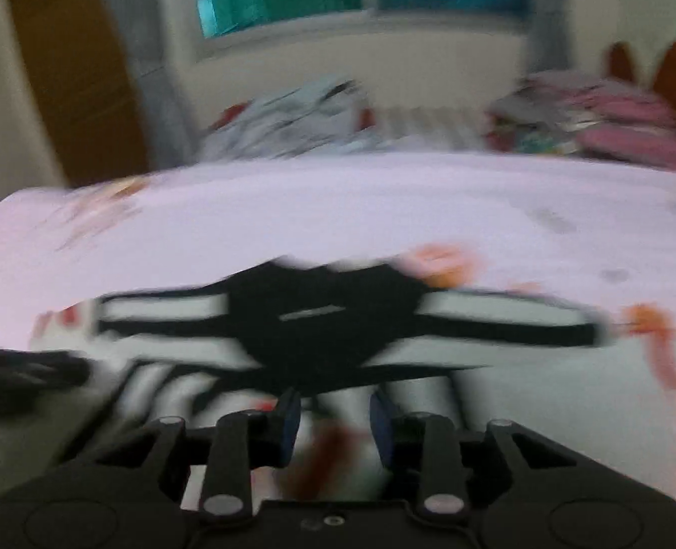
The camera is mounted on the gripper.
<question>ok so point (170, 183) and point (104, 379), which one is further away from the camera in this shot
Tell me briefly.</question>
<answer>Between point (170, 183) and point (104, 379), the object deeper in the scene is point (170, 183).</answer>
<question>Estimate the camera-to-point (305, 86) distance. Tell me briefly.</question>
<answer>From where the picture was taken, point (305, 86) is about 135.4 centimeters away.</answer>
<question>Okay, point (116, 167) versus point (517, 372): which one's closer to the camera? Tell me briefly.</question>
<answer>Between point (116, 167) and point (517, 372), the lens is nearest to point (517, 372).</answer>
